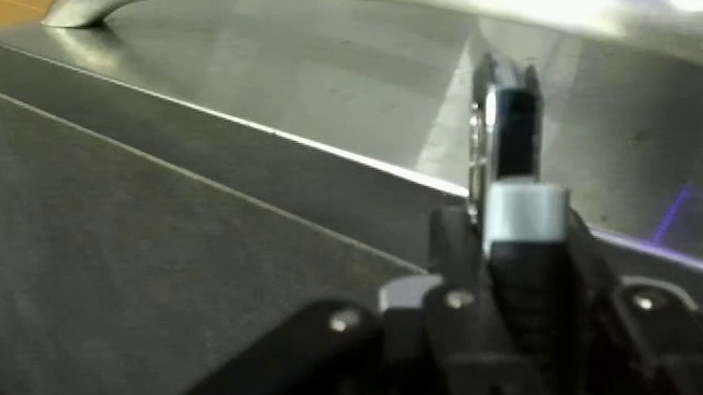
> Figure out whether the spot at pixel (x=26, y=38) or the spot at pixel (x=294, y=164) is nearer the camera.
the spot at pixel (x=294, y=164)
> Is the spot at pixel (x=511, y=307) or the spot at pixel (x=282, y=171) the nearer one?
the spot at pixel (x=511, y=307)
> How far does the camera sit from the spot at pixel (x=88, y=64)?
14.7 in
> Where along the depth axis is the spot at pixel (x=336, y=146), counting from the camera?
10.1 in
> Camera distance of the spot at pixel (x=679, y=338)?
4.6 in
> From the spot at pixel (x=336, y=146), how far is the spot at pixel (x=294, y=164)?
0.7 in
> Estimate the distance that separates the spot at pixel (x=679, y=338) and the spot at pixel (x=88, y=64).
12.6 in
